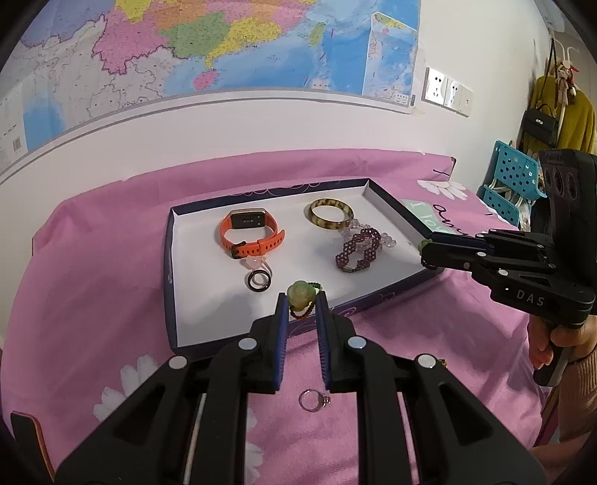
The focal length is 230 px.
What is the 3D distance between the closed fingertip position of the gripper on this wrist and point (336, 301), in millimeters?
88

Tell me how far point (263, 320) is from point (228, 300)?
11.3cm

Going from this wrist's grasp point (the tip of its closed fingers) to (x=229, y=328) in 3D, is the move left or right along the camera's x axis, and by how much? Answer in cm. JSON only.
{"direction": "left", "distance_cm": 5.9}

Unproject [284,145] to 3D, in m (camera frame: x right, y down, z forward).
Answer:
(-0.028, -0.165, 0.376)

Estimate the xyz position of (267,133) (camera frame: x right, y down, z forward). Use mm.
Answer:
(-55, -179, 350)

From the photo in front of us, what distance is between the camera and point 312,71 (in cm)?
30.3

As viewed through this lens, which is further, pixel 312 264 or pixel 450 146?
pixel 450 146

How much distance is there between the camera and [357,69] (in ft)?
1.054

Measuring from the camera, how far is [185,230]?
0.264 m

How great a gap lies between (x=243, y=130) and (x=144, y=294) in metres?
0.281

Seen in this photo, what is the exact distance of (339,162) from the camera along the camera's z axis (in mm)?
414

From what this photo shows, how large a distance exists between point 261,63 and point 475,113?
679 millimetres

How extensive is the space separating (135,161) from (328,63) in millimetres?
356

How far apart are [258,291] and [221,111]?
274mm

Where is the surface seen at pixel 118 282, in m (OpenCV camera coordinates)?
(-0.199, 0.046, 0.191)

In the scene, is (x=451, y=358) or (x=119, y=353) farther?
(x=451, y=358)

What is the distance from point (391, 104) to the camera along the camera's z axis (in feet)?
1.293

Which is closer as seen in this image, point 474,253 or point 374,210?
point 474,253

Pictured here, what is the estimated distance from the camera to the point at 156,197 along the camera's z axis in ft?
1.008

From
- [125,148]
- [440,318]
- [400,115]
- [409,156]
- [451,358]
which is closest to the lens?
[451,358]

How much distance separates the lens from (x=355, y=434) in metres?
0.117

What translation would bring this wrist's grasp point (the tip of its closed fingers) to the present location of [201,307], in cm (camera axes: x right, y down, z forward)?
(-8.9, 2.5, 5.7)

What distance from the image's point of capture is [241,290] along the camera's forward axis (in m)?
0.208

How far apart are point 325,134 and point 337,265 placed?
0.883 feet

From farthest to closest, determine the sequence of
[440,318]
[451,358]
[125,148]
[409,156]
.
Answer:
[409,156] → [125,148] → [440,318] → [451,358]

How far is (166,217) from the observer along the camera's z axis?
0.900 ft

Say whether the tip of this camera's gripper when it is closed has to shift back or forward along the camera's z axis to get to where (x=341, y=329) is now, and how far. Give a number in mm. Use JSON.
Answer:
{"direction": "back", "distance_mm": 41}
